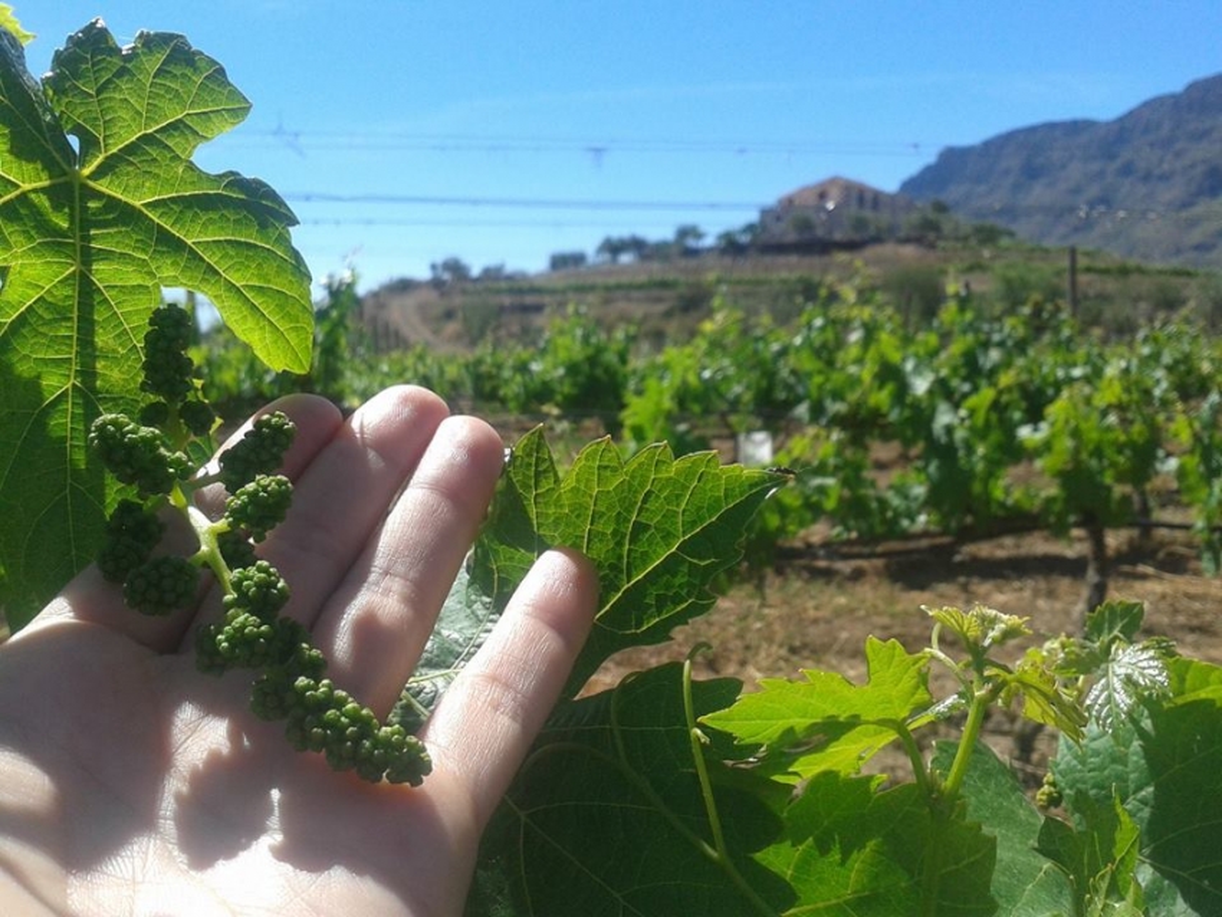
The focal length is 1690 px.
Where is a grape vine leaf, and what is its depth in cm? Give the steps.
Location: (621, 538)
Endpoints: (397, 704), (777, 475)
Apparent span = sqrt((777 - 397)^2 + (704 - 475)^2) = 444 px
Real span: about 8.5 cm
Depth = focal length * real span / apparent span = 1690 * 8.5 / 444 = 32.4 cm
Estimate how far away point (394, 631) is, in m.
0.32
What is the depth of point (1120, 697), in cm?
29.5
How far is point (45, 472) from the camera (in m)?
0.32
